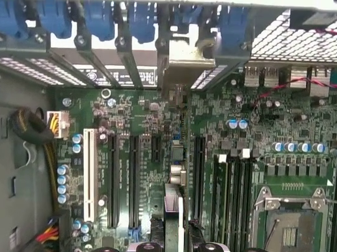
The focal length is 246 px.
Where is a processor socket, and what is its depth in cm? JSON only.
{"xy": [288, 232], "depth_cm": 24.4}
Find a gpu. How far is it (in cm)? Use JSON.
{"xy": [174, 236], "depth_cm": 13.2}
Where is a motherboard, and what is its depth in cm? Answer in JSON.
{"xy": [152, 125], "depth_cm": 23.3}
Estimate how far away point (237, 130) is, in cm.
23.6
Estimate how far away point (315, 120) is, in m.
0.237
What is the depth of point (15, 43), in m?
0.119
